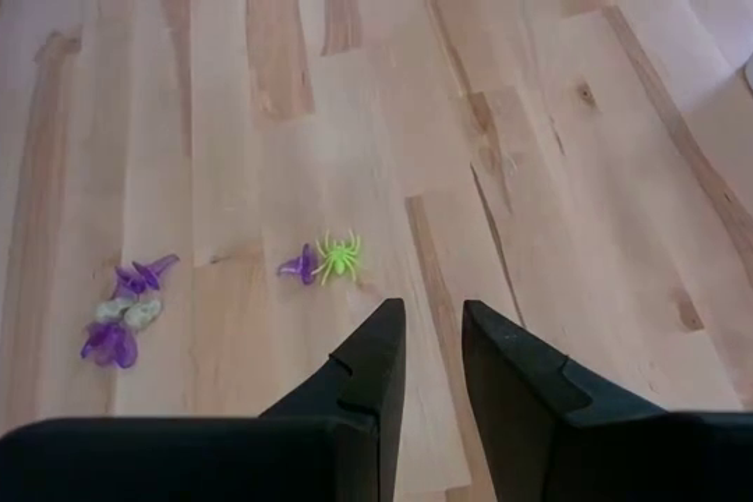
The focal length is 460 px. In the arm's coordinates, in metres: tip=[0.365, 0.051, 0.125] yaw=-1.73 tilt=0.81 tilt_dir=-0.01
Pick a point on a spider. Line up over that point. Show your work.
Spider: at (339, 253)
Spot straight below the gripper: (463, 394)
Offset right in the image ≈ -0.065 m
Offset up in the image ≈ 0.078 m
Image right, in the arm's axes = (cos(yaw), sin(yaw)) = (cos(-1.73), sin(-1.73)) = (-0.159, -0.987)
Image up, in the arm's axes = (-sin(yaw), cos(yaw)) = (0.987, -0.159)
Move = offset right × image right + offset up × image up = -0.065 × (-0.159, -0.987) + 0.078 × (0.987, -0.159) = (0.087, 0.052) m
Goal = tip + move = (0.365, 0.051) + (0.087, 0.052) = (0.452, 0.103) m
Distance to move = √(0.087² + 0.052²) = 0.101 m
Lined up already (within 0.02 m)? 0.101 ≥ 0.02, so no
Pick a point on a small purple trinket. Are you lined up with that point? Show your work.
Small purple trinket: at (299, 267)
Spot straight below the gripper: (463, 394)
Offset right in the image ≈ -0.088 m
Offset up in the image ≈ 0.071 m
Image right, in the arm's axes = (cos(yaw), sin(yaw)) = (cos(-1.73), sin(-1.73)) = (-0.159, -0.987)
Image up, in the arm's axes = (-sin(yaw), cos(yaw)) = (0.987, -0.159)
Move = offset right × image right + offset up × image up = -0.088 × (-0.159, -0.987) + 0.071 × (0.987, -0.159) = (0.084, 0.076) m
Goal = tip + move = (0.365, 0.051) + (0.084, 0.076) = (0.449, 0.127) m
Distance to move = √(0.084² + 0.076²) = 0.113 m
Lined up (within 0.02 m)? 0.113 ≥ 0.02, so no
